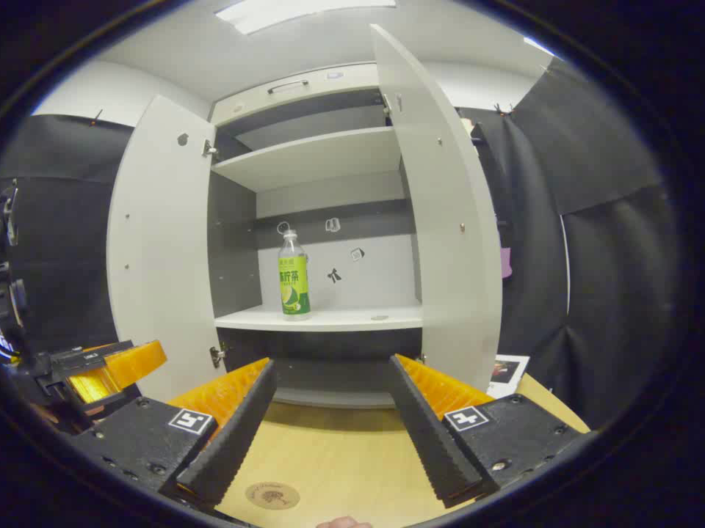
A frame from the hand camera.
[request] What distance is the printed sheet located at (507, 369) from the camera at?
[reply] 0.481m
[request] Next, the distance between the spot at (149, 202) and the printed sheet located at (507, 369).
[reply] 0.944m
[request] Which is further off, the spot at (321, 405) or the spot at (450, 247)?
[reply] the spot at (321, 405)
